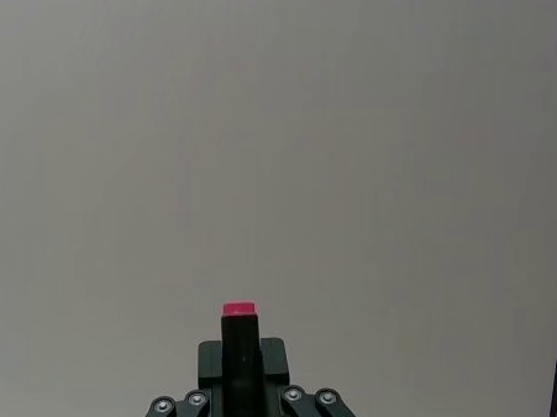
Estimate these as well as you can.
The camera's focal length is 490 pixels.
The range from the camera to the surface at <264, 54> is 11.9 inches.
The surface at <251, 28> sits 11.8 inches from the camera.
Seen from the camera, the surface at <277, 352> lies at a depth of 5.8 inches.
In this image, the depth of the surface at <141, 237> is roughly 13.2 inches.
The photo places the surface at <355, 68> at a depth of 11.7 inches.
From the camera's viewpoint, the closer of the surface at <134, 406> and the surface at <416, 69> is the surface at <416, 69>.
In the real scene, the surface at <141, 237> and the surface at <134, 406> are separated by 5.4 inches, point to point.
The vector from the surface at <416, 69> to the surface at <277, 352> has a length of 8.2 inches.
